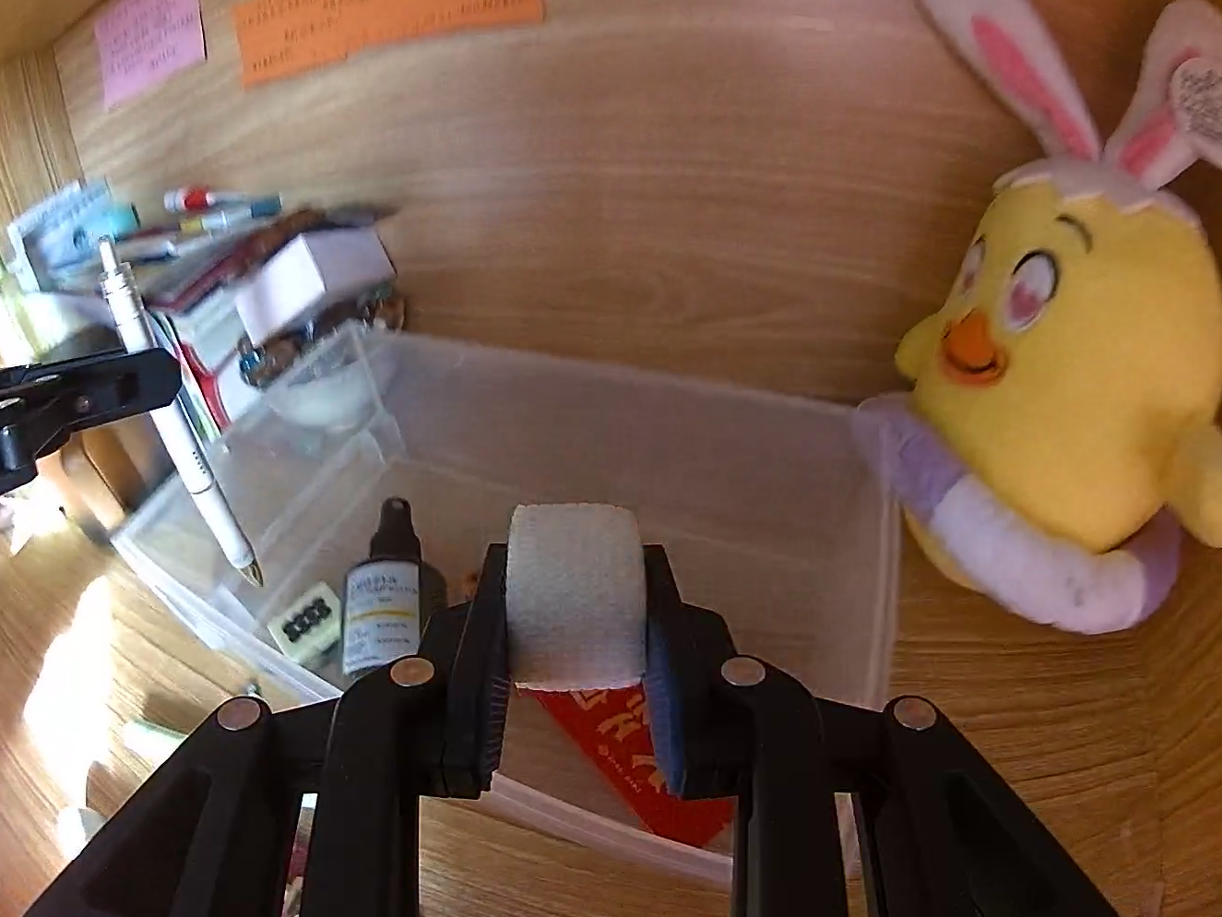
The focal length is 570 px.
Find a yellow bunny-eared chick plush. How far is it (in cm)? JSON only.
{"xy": [1053, 446], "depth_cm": 13.1}
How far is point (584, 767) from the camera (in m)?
0.17
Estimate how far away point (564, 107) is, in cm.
25.5
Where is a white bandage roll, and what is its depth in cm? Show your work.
Location: (577, 584)
Opposite edges: (506, 597), (645, 597)
Apparent size = 645 - 506 = 139 px
True size ≈ 2.4 cm
Depth = focal length · true size / apparent size = 570 · 2.4 / 139 = 9.8 cm
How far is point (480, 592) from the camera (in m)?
0.10
